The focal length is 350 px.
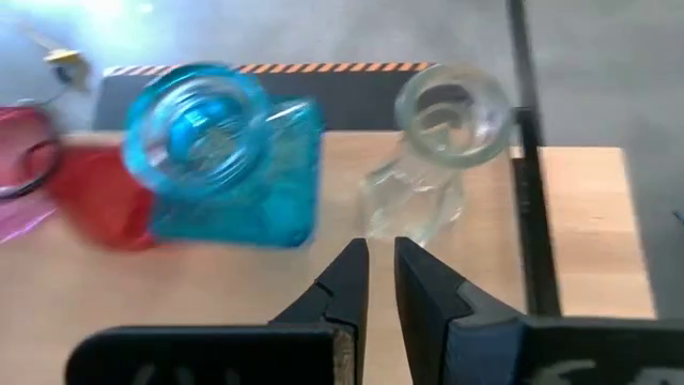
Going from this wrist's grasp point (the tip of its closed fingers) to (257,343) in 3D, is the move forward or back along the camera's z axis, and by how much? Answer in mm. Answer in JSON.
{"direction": "back", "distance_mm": 75}

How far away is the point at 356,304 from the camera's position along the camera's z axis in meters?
0.064

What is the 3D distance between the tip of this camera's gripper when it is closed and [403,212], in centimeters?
12.1

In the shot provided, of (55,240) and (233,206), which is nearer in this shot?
(233,206)

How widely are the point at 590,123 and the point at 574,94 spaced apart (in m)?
0.132

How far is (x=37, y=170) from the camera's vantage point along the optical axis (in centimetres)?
13.9

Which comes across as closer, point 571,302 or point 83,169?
point 83,169

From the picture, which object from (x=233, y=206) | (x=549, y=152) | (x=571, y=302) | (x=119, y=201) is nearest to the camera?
(x=233, y=206)

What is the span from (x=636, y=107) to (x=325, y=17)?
1306mm

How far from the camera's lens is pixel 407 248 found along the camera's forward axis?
0.310 ft

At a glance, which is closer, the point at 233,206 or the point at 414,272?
the point at 414,272

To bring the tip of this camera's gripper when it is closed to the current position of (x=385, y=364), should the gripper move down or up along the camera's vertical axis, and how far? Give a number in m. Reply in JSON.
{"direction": "down", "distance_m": 0.085}

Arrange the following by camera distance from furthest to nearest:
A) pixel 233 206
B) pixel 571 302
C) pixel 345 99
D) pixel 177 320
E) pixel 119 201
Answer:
pixel 345 99 > pixel 571 302 > pixel 177 320 > pixel 119 201 > pixel 233 206

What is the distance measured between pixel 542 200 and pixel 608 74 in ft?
5.231

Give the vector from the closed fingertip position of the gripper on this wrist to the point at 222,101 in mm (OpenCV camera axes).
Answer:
(-54, -50, 9)

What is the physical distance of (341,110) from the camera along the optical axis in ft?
4.354

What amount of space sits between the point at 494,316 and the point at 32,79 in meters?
1.996

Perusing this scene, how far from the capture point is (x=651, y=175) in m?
1.283

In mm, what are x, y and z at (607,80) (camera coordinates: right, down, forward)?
(1041, -450, 1384)

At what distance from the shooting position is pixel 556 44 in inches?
56.26

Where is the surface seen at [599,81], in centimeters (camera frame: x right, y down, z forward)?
(100.6, -44.5, 138.3)

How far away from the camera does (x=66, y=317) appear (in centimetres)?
21.8

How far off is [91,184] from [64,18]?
1931mm

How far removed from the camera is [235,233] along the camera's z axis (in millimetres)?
139

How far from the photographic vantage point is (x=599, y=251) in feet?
1.200

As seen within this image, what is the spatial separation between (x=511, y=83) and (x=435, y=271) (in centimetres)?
151.6

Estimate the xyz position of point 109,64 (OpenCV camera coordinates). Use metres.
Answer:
(-1.015, -0.540, 1.451)
